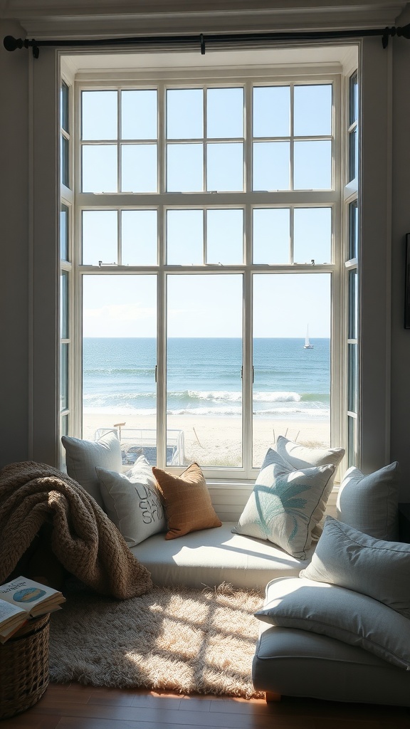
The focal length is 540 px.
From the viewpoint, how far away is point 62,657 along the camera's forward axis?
2.32 m

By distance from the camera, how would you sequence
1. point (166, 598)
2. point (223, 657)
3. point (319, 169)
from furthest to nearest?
point (319, 169)
point (166, 598)
point (223, 657)

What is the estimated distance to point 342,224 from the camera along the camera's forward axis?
3.57 metres

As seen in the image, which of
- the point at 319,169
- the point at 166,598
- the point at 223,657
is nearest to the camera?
the point at 223,657

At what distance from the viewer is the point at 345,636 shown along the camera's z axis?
6.93ft

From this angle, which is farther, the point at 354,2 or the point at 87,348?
the point at 87,348

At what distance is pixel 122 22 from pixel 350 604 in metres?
3.41

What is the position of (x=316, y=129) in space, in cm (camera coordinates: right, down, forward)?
(75, -157, 360)

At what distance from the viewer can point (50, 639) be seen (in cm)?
246

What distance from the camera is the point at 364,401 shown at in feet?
10.6

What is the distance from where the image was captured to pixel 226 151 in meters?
3.66

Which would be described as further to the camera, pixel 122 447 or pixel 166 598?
pixel 122 447

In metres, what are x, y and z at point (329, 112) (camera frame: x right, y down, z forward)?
(0.83, -1.69, 3.60)

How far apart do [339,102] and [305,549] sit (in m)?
2.84

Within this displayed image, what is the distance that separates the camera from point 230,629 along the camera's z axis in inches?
99.1

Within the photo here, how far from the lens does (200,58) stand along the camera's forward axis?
135 inches

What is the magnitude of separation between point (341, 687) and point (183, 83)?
141 inches

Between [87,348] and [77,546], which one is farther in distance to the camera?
[87,348]

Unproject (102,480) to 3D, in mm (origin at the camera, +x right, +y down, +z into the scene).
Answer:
(-605, 684, 3164)

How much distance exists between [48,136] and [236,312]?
1630 millimetres

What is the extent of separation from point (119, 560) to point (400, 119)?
296cm

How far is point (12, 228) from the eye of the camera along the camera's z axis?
3352 mm

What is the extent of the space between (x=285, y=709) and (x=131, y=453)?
6.61 feet
